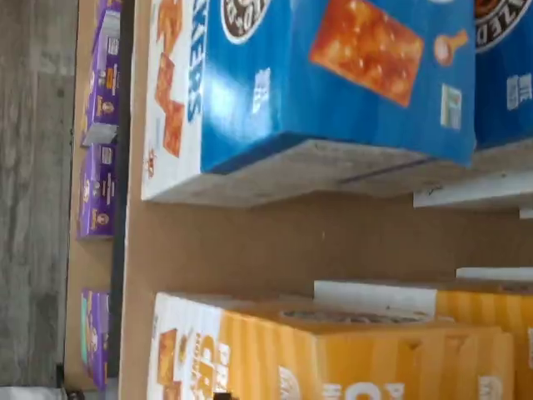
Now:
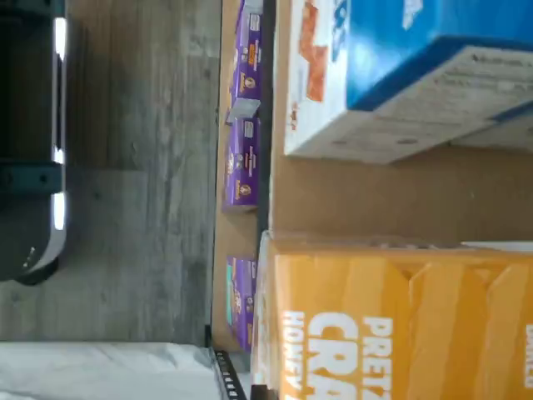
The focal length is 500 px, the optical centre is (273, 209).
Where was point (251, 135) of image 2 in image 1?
[109, 161]
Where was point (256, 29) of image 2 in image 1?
[115, 53]
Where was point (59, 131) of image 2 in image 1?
out of view
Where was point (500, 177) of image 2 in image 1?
[347, 219]
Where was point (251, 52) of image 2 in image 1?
[109, 76]
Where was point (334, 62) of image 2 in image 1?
[189, 122]
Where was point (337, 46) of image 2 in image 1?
[193, 108]
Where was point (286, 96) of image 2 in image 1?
[144, 141]
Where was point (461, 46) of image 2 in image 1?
[304, 139]
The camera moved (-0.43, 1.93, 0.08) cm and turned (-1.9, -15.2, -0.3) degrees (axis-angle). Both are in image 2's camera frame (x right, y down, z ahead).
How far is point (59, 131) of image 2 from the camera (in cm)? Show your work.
Match in image 1: out of view, so can't triangulate
Depth: about 73.3 cm
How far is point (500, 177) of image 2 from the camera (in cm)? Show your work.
Match in image 1: (347, 219)
Lens distortion: small
With the camera's turn undone = (347, 219) rotated by (1.9, 15.2, 0.3) degrees = (492, 203)
Disparity in y = 203 - 177 = 26 px
Pixels from centre = 203 - 209 = -6 px
Depth = (focal length * move down - pixels from centre * move ahead) / disparity = (500 * 1.93 - (-6) * 0.08) / 26 = (965 - (-0.48)) / 26 = 965.48 / 26 = 37.1 cm
